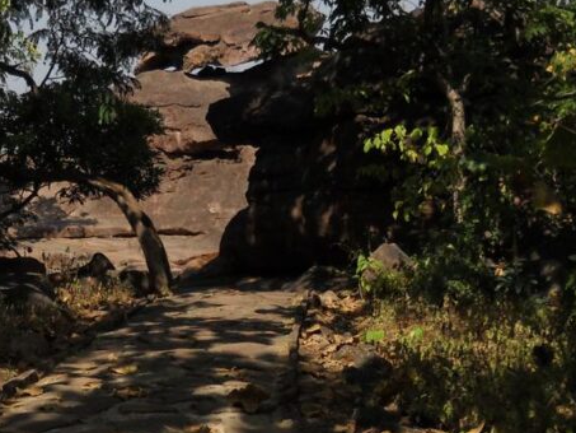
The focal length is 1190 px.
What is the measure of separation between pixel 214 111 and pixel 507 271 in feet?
28.3

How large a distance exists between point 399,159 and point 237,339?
17.0 feet

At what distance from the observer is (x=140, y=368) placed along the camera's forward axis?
1009 centimetres

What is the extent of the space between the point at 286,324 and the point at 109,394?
386 centimetres

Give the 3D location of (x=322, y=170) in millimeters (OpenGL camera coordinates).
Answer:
(493, 673, -17547)

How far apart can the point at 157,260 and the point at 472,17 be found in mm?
5206

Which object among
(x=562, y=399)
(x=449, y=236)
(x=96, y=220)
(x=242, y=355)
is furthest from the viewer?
(x=96, y=220)

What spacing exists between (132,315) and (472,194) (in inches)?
158

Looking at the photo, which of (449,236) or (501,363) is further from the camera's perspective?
(449,236)

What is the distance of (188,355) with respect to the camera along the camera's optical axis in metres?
10.7

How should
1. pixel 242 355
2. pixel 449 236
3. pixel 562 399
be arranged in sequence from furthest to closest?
pixel 449 236
pixel 242 355
pixel 562 399

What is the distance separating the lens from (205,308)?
14.2 metres

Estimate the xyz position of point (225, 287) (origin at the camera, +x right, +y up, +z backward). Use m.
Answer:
(-0.91, -1.03, -17.40)

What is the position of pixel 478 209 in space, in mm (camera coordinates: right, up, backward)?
(1925, 65, -12281)

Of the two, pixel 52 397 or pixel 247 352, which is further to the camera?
pixel 247 352

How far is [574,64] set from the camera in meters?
13.5

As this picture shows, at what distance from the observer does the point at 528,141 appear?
8520mm

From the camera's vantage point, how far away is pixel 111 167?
16.0 meters

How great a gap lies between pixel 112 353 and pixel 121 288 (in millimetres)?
5012

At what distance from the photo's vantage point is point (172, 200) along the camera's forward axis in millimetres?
29799

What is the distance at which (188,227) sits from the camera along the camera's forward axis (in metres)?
28.8

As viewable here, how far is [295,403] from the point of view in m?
8.88

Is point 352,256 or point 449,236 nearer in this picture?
point 449,236
